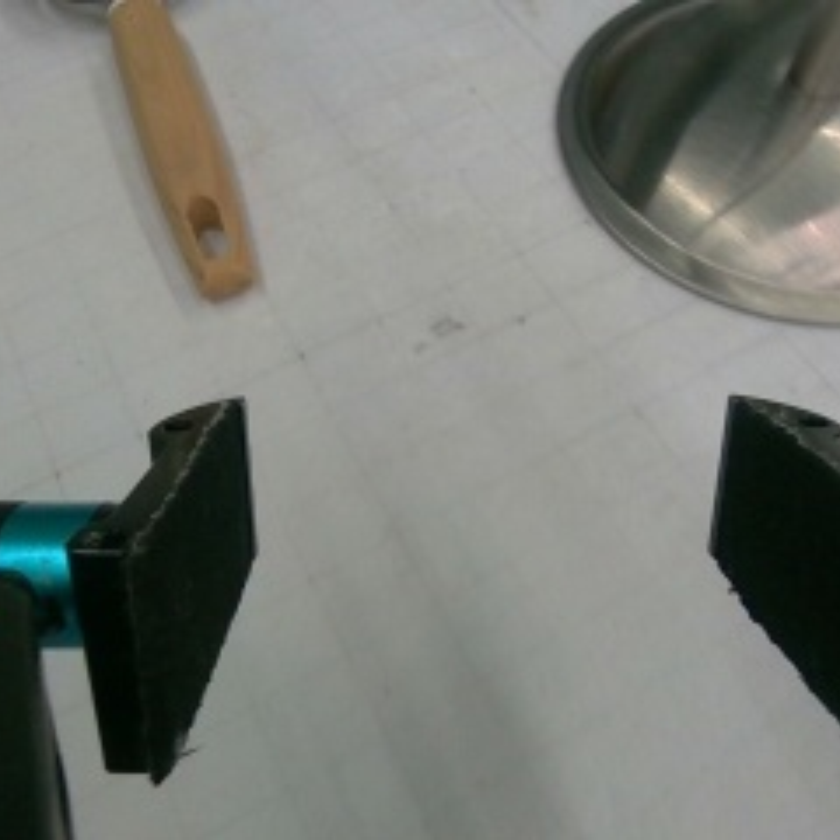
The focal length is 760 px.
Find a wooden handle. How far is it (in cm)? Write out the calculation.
Location: (176, 127)
Edge pixels: (148, 157), (218, 135)
Size in the image = √((218 - 148)² + (157 - 135)²) = 73 px
Actual size ≈ 2.2 cm
Depth = focal length × actual size / size in the image = 760 × 2.2 / 73 = 22.9 cm
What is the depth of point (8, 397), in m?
0.21
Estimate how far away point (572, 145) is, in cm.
23.9
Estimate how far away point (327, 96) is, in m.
0.26
